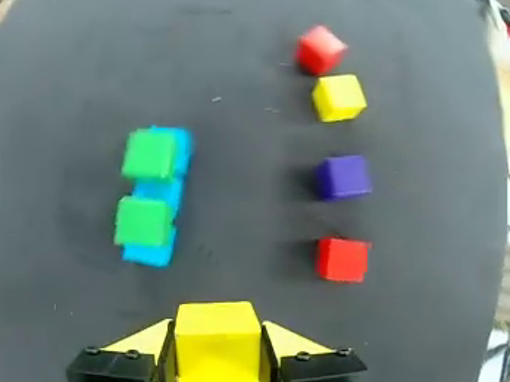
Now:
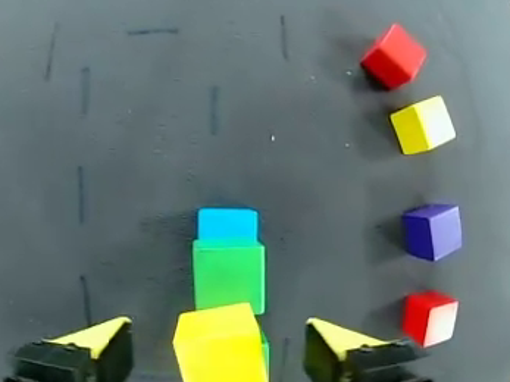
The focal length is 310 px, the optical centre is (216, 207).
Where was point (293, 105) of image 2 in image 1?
[235, 80]
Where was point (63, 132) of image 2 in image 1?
[86, 83]
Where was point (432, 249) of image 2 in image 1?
[333, 184]
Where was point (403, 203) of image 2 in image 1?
[315, 156]
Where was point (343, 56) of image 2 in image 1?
[283, 53]
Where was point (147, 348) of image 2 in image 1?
[99, 234]
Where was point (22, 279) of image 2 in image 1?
[31, 173]
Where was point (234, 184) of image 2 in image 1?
[184, 124]
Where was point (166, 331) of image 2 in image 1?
[116, 221]
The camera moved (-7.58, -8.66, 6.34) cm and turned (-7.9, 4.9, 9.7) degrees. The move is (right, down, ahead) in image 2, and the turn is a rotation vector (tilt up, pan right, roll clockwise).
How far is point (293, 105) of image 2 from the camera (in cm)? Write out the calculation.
Same point in image 1: (235, 80)
Lens distortion: too large to triangulate
Estimated depth ~ 18.5 cm
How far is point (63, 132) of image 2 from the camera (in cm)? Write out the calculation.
Same point in image 1: (86, 83)
Lens distortion: too large to triangulate
Estimated depth ~ 18.0 cm
